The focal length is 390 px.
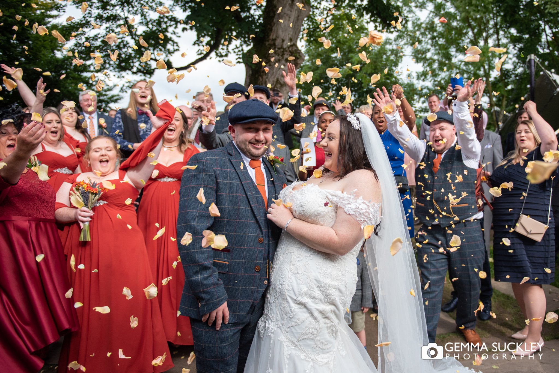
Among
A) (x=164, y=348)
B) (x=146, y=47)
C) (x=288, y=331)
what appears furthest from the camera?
(x=146, y=47)

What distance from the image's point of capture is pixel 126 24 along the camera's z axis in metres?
12.2

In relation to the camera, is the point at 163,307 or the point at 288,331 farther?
the point at 163,307

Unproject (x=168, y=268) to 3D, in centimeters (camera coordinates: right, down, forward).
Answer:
(-121, 90, 429)

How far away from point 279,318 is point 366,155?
4.29 feet

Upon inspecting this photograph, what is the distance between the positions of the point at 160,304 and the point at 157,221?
2.96 feet

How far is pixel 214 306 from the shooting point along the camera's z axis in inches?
92.3

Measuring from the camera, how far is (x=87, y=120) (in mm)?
5766

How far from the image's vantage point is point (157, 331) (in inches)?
149

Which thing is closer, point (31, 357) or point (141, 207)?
point (31, 357)

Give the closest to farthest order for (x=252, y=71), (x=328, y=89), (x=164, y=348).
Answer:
(x=164, y=348), (x=252, y=71), (x=328, y=89)

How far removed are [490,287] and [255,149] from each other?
421 centimetres

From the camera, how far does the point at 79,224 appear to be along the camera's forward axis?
375 cm

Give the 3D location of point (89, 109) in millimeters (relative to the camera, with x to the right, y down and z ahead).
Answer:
(-2715, -1095, 5613)

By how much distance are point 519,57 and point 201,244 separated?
60.6 feet

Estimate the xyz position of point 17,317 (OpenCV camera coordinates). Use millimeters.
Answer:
(-2159, 1080, 3240)

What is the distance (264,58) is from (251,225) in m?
7.10

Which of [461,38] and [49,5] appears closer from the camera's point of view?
[49,5]

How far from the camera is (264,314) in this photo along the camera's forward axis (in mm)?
2713

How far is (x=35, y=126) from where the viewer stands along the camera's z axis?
2719mm

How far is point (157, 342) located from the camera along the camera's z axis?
3.74 m

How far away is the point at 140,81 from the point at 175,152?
1662 millimetres

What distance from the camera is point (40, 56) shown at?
36.9ft
